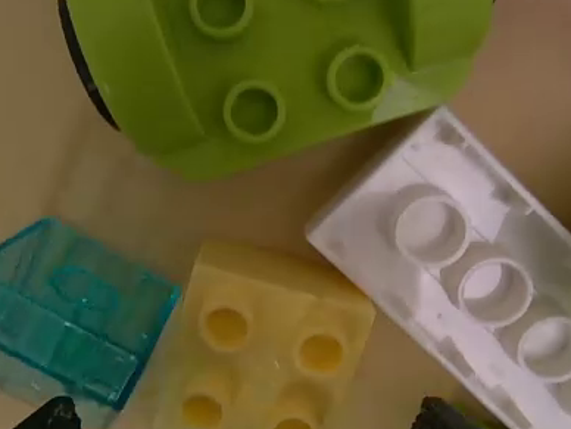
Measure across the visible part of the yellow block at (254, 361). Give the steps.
True span ≈ 3.4 cm
Opposite edges: (171, 330), (344, 395)
Span in pixels = √((344 − 171)² + (395 − 330)²) = 185 px
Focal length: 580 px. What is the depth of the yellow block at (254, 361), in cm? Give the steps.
Distance = focal length × true span / span in pixels = 580 × 3.4 / 185 = 10.7 cm
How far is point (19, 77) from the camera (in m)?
0.11
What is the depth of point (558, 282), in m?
0.10
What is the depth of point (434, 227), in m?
0.10
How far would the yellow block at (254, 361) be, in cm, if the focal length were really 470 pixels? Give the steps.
Distance = focal length × true span / span in pixels = 470 × 3.4 / 185 = 8.6 cm
